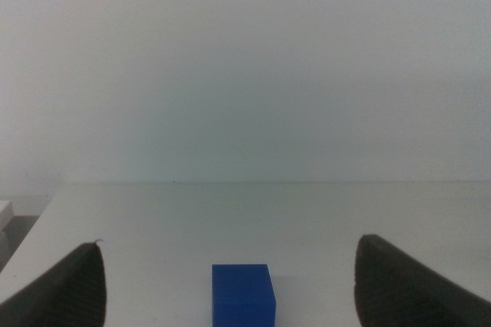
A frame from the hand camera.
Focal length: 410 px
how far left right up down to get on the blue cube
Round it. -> 1 in to the right and 6 in down.
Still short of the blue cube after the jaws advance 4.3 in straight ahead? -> Yes.
